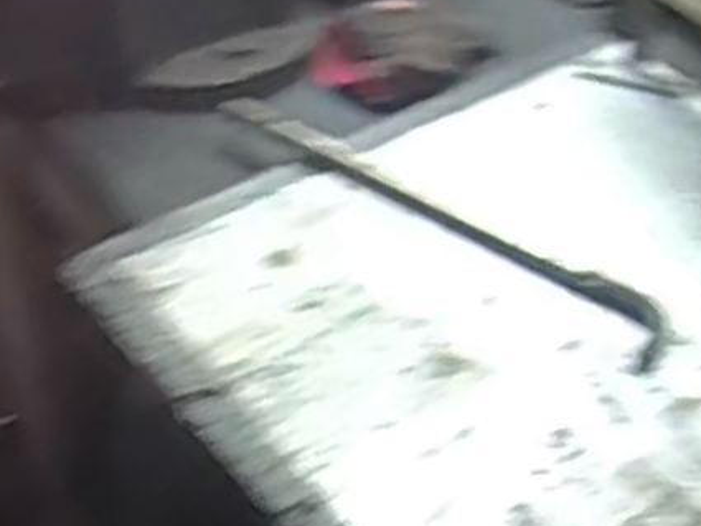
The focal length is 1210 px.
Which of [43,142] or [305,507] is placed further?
[43,142]

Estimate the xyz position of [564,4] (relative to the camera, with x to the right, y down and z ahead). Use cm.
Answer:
(24.0, -29.0, 136.0)

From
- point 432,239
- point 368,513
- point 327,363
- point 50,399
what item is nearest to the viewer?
point 368,513

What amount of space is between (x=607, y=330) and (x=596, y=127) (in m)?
0.247

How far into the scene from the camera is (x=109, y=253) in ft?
3.339

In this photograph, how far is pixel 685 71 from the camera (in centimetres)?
120.3

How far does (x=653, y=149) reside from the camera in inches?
43.22

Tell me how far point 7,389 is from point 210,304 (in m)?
0.829

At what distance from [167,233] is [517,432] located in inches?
13.72

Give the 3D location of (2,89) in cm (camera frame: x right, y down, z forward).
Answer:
(-30.8, -15.4, 116.2)

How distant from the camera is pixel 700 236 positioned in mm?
1012

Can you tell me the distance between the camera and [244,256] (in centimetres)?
100.0

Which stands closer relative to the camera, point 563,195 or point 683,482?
point 683,482

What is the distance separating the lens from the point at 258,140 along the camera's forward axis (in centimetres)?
111.5

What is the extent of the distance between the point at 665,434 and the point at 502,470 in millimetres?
125

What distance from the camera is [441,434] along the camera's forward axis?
856 mm

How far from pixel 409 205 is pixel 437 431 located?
0.798ft

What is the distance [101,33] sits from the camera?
1084 millimetres

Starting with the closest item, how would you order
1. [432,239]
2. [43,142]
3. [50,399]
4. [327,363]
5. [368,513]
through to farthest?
[368,513] < [327,363] < [432,239] < [43,142] < [50,399]

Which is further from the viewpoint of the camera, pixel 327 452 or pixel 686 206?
pixel 686 206

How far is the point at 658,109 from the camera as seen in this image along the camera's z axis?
45.28 inches

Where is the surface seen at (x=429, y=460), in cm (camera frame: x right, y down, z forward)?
(5.5, 13.8, 84.1)

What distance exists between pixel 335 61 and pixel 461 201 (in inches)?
10.02
